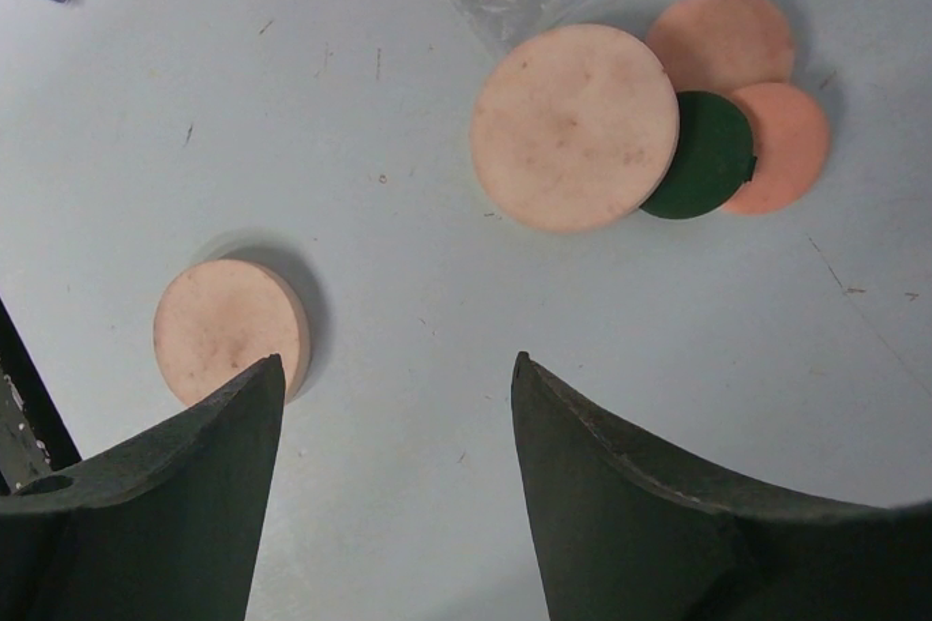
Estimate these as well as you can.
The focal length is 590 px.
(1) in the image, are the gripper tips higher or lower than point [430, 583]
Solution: Higher
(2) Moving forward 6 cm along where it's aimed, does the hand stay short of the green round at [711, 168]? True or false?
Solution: True
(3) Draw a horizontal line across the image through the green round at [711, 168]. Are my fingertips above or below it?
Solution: Below
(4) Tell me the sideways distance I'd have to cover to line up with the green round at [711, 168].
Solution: 12.8 cm right
